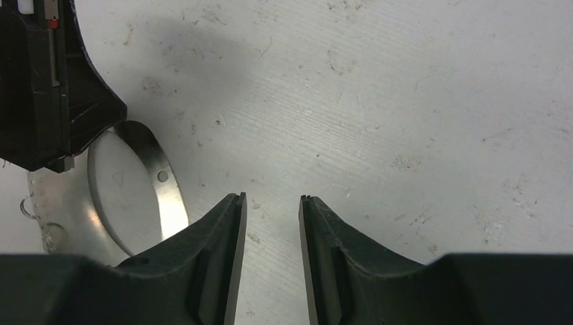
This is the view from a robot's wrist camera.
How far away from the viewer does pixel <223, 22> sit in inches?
about 10.2 inches
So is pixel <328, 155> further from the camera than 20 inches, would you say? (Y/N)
N
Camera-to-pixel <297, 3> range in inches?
about 9.9 inches
